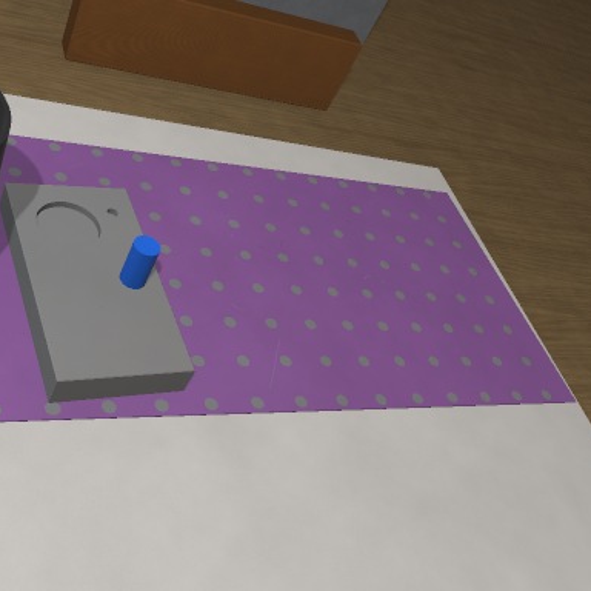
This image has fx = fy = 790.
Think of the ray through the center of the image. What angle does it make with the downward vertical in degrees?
50°
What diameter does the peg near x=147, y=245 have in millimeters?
15 mm
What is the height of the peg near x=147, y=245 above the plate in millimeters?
27 mm
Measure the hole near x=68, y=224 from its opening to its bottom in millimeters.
4 mm
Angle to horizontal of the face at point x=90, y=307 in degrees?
0°
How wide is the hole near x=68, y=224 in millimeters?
37 mm
